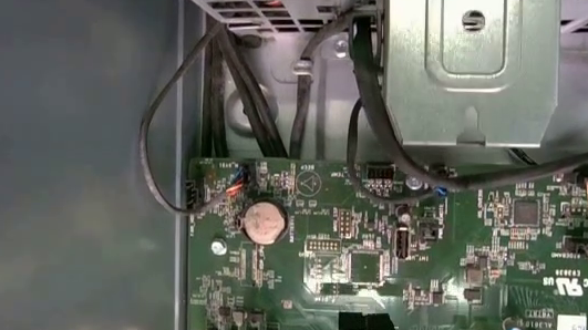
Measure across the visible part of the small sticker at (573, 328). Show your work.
Actual size ≈ 1.3 cm
Edge pixels: (557, 328), (586, 328)
Size in the image = 586 − 557 = 29 px
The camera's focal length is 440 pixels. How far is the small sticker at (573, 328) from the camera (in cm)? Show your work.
Depth = focal length × actual size / size in the image = 440 × 1.3 / 29 = 19.7 cm
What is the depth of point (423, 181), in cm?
16.1
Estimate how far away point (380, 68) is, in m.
0.14
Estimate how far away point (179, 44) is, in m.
0.20
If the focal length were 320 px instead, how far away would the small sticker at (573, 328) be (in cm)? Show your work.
Depth = focal length × actual size / size in the image = 320 × 1.3 / 29 = 14.3 cm
